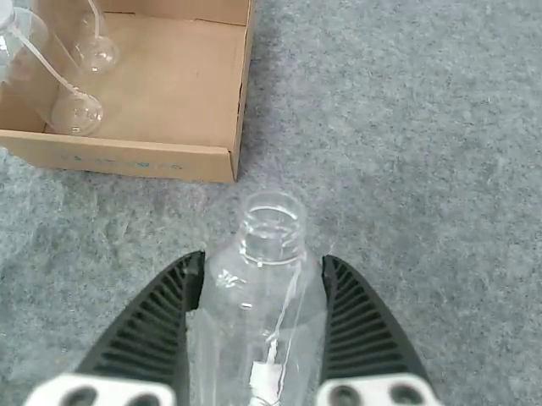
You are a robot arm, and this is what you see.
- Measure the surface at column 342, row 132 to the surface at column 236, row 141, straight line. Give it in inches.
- 4 inches
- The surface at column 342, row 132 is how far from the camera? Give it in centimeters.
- 31 centimeters
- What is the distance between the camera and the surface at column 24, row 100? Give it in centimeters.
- 27 centimeters
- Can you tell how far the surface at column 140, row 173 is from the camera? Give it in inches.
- 11 inches
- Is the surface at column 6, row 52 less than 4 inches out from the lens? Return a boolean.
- false
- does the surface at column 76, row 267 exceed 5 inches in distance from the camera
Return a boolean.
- true
